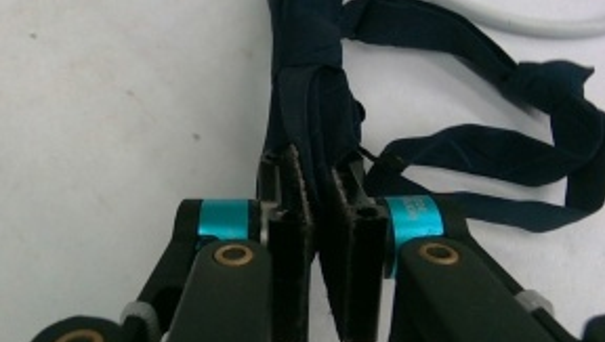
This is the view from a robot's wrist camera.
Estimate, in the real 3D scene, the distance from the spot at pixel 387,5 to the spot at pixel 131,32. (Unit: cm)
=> Looks like 8.5 cm.
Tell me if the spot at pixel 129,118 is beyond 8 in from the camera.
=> No
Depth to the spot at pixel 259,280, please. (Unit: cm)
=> Close to 6.3 cm.
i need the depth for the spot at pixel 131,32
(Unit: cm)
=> About 15.2 cm.
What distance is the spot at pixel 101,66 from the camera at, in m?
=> About 0.145 m from the camera.
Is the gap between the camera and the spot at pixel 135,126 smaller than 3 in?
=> No
